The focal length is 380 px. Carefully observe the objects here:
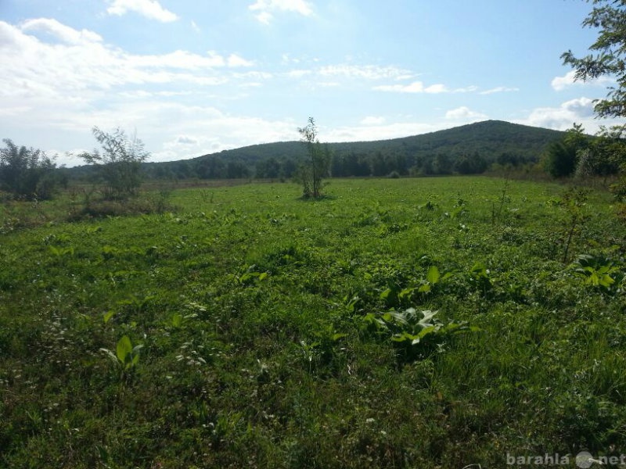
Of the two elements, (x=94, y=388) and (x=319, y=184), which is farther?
(x=319, y=184)

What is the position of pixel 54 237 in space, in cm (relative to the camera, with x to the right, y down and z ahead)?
(-792, 8, 1155)

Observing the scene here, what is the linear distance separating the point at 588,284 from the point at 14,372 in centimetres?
817

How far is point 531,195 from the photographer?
21.2 meters

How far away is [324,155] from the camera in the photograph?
1004 inches

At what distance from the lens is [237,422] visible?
11.8ft

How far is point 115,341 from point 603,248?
9.90 meters

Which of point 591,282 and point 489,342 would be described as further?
point 591,282

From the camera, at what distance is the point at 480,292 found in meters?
6.08

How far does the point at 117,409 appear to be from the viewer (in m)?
3.84

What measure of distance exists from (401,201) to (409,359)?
1599 centimetres

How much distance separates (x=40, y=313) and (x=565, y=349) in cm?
752

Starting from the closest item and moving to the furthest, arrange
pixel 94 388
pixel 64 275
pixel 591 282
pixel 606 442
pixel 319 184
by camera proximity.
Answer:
pixel 606 442 < pixel 94 388 < pixel 591 282 < pixel 64 275 < pixel 319 184

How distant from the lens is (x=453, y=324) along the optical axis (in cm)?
486

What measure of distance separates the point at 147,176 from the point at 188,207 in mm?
11595

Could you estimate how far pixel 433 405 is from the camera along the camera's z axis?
367 cm

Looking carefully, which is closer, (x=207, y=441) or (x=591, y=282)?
(x=207, y=441)

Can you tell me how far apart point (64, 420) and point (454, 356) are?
13.4ft

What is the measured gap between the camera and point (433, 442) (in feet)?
10.7

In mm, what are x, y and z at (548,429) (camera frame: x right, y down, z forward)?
(2052, 1698, 3279)

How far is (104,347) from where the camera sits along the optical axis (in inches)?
199

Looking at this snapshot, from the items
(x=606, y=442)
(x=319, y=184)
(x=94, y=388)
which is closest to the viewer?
(x=606, y=442)

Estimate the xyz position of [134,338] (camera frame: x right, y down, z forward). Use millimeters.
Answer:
(-2442, 1433, 5172)
